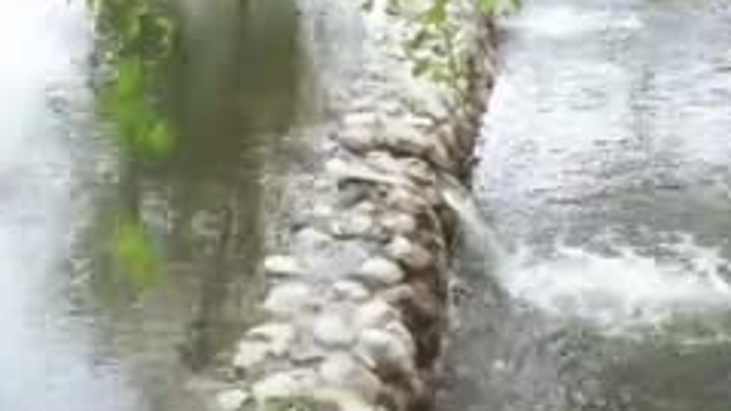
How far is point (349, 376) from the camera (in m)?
7.133
